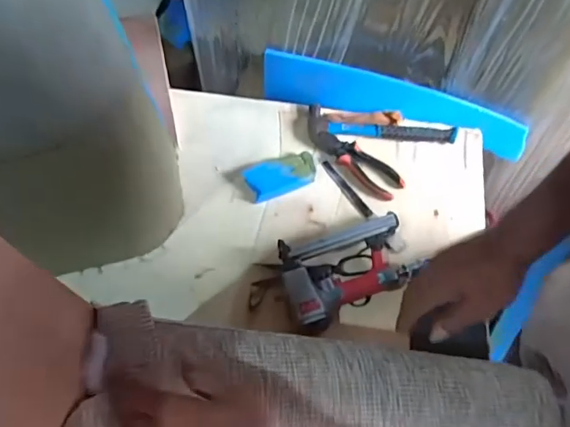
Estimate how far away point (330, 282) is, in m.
0.72
